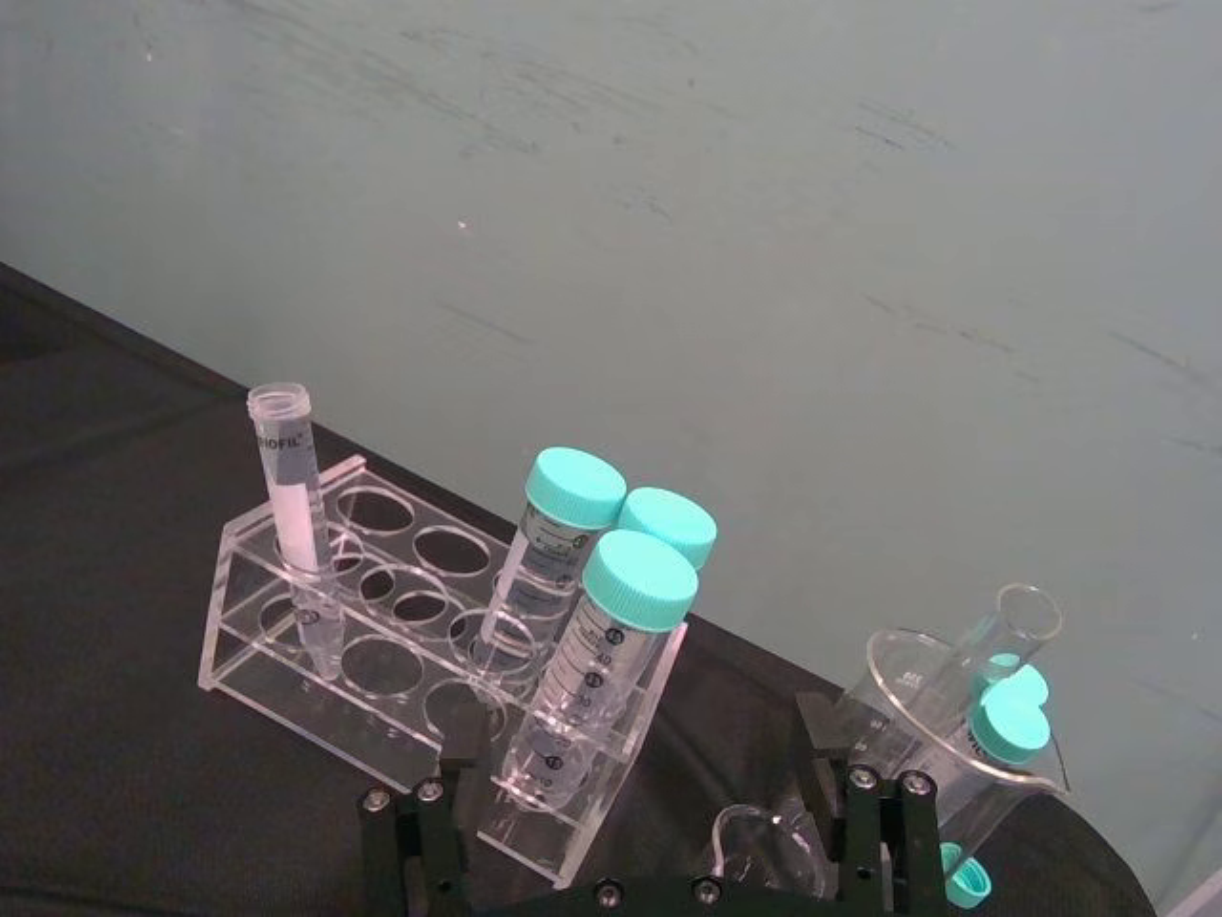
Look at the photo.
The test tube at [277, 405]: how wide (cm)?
1.5 centimetres.
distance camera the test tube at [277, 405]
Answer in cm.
23.6 centimetres.
